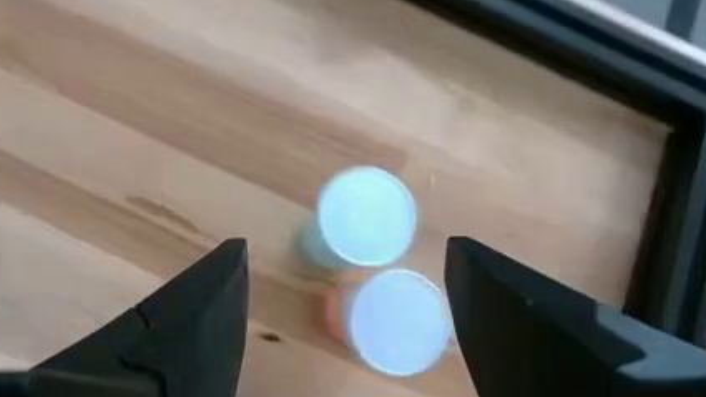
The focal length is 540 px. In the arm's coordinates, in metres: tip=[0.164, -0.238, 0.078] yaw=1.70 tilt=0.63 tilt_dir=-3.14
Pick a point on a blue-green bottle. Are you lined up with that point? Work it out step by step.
Blue-green bottle: at (364, 218)
Spot straight below the gripper: (335, 267)
Error right in the picture ≈ 0.007 m
Error up in the picture ≈ 0.012 m
Picture right, in the arm's axes = (cos(yaw), sin(yaw)) = (cos(1.70), sin(1.70)) = (-0.129, 0.992)
Picture up, in the arm's axes = (-sin(yaw), cos(yaw)) = (-0.992, -0.129)
Move = error right * picture right + error up * picture up = 0.007 * (-0.129, 0.992) + 0.012 * (-0.992, -0.129) = (-0.013, 0.005) m
Goal = tip + move = (0.164, -0.238) + (-0.013, 0.005) = (0.151, -0.233) m
Length of the move = sqrt((-0.013)^2 + 0.005^2) = 0.014 m
Lined up (within 0.02 m)? 0.014 < 0.02, so yes
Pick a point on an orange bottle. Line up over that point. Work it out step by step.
Orange bottle: at (394, 319)
Spot straight below the gripper: (335, 267)
Error right in the picture ≈ 0.014 m
Error up in the picture ≈ -0.013 m
Picture right, in the arm's axes = (cos(yaw), sin(yaw)) = (cos(1.70), sin(1.70)) = (-0.129, 0.992)
Picture up, in the arm's axes = (-sin(yaw), cos(yaw)) = (-0.992, -0.129)
Move = error right * picture right + error up * picture up = 0.014 * (-0.129, 0.992) + (-0.013) * (-0.992, -0.129) = (0.011, 0.016) m
Goal = tip + move = (0.164, -0.238) + (0.011, 0.016) = (0.175, -0.222) m
Length of the move = sqrt(0.011^2 + 0.016^2) = 0.019 m
Lined up to begin with (within 0.02 m)? 0.019 < 0.02, so yes
